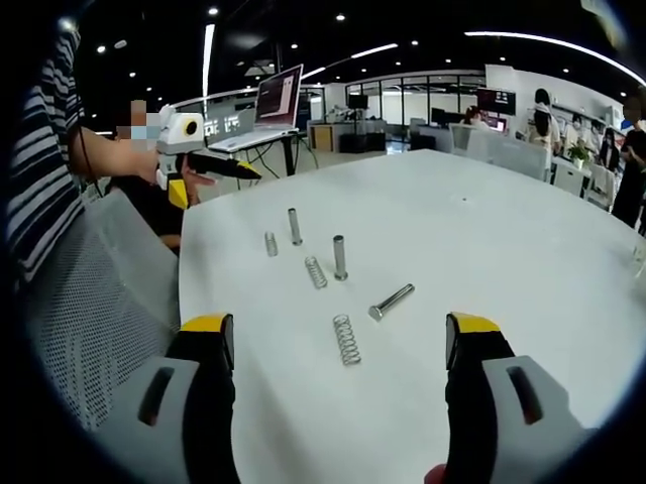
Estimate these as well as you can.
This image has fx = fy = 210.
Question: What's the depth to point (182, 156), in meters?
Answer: 0.238m

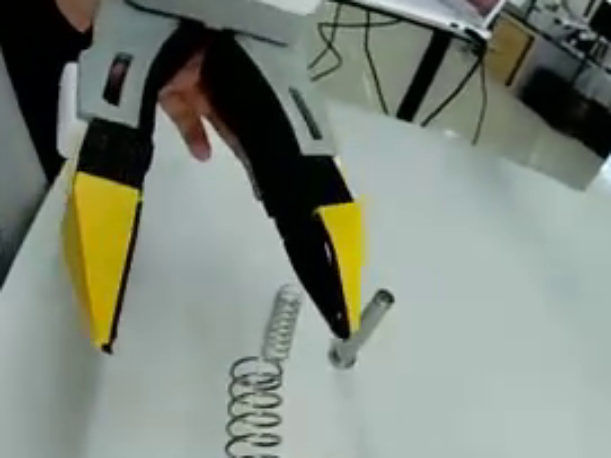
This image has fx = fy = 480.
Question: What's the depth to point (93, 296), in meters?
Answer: 0.122m

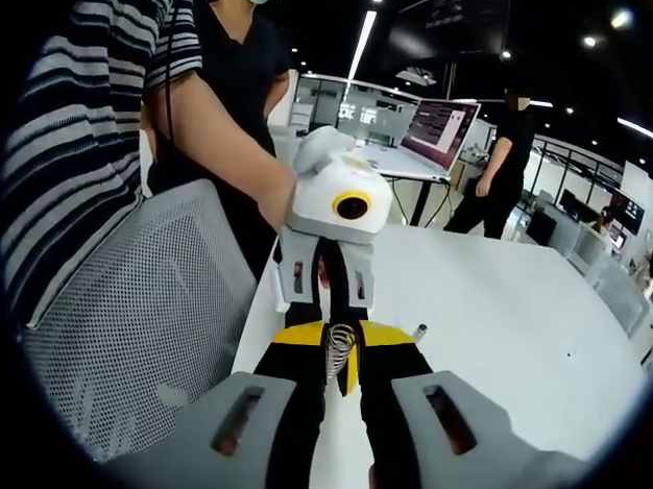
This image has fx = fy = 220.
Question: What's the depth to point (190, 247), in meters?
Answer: 0.213m

